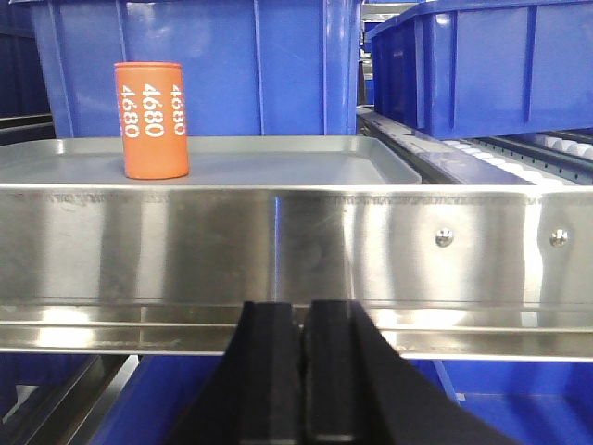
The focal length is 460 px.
- measured fingertip distance to the small orange white-lettered capacitor can (inches): 9.6
- the silver metal tray @ (250, 159) sideways correction (inches; count right as positive): -1.6
- gripper advance to level with the silver metal tray @ (250, 159) (inches): 12.5
